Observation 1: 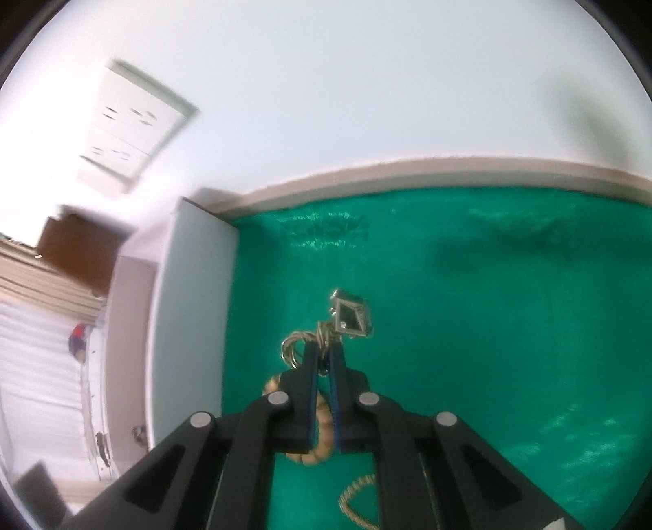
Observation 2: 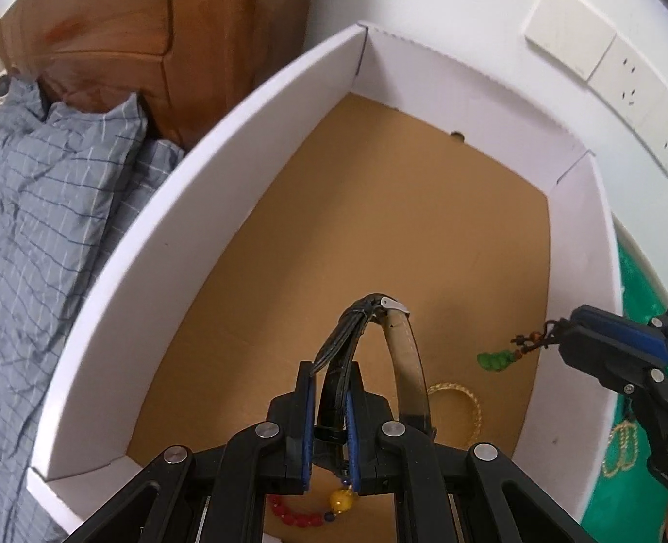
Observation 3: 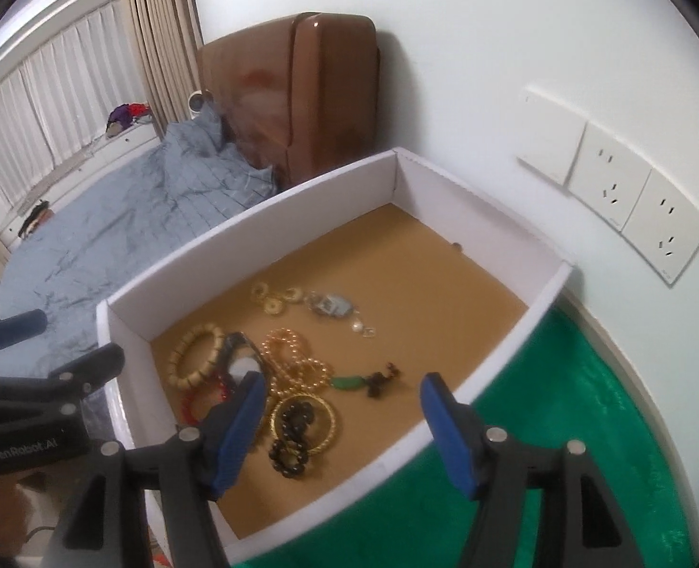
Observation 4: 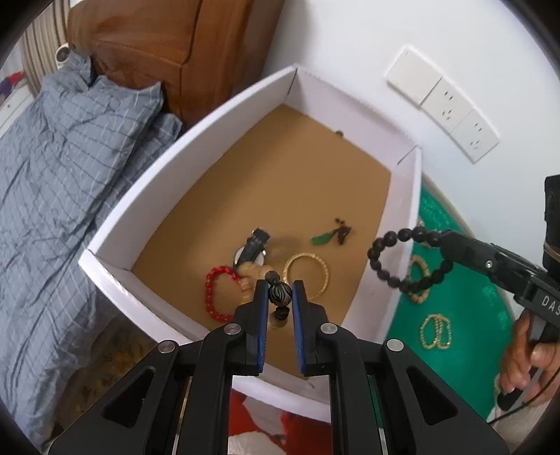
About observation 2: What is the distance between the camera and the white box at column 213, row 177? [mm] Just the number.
159
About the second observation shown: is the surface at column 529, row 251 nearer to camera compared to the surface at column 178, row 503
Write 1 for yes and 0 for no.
0
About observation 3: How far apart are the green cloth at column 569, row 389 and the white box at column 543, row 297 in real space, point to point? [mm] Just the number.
146
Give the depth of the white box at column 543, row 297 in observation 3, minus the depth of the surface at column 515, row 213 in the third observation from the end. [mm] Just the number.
-50
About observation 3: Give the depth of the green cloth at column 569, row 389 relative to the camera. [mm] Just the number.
270
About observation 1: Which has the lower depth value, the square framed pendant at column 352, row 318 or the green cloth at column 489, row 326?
square framed pendant
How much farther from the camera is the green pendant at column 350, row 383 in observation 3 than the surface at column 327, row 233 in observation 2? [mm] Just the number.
50
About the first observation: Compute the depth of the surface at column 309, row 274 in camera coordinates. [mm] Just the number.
247
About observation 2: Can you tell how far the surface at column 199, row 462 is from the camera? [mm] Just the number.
65
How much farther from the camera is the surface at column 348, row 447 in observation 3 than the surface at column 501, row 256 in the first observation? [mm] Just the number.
98
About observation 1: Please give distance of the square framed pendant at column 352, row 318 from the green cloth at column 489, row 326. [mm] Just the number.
111
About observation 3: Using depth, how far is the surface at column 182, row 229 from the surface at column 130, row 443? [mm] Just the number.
809
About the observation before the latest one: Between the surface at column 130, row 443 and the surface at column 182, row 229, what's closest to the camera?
surface at column 130, row 443
